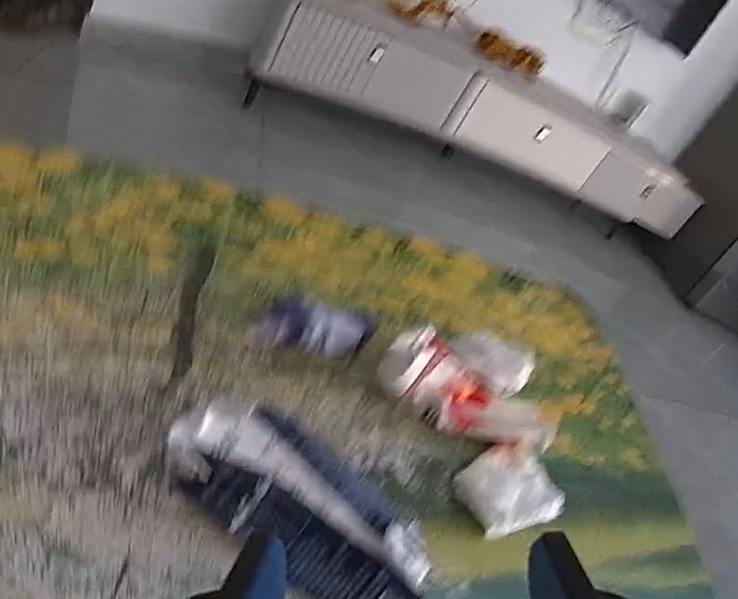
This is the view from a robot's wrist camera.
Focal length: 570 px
depth of the spot at pixel (699, 382) - 1.69 m
farther object (the spot at pixel (254, 587) | the spot at pixel (449, 43)) - the spot at pixel (449, 43)
distance camera to the spot at pixel (616, 39) - 1.88 m
which nearer the spot at pixel (311, 422) vs the spot at pixel (447, 222) - the spot at pixel (311, 422)
depth of the spot at pixel (276, 163) - 1.47 m
the spot at pixel (447, 222) to the spot at pixel (616, 39) straight line - 1.11 m
distance the spot at pixel (311, 422) to the spot at pixel (699, 382) - 1.82 m
